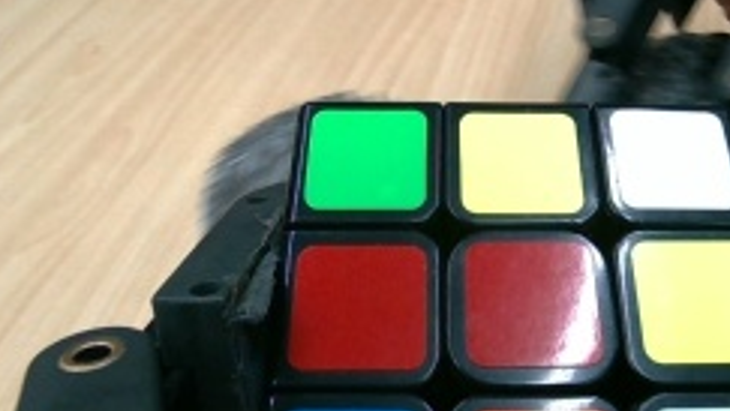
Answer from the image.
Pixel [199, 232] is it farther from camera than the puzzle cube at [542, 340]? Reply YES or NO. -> YES
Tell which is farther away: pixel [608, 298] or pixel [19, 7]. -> pixel [19, 7]
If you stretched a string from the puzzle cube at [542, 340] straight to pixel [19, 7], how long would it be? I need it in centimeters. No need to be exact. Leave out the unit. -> 47
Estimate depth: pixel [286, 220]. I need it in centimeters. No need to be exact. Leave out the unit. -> 9
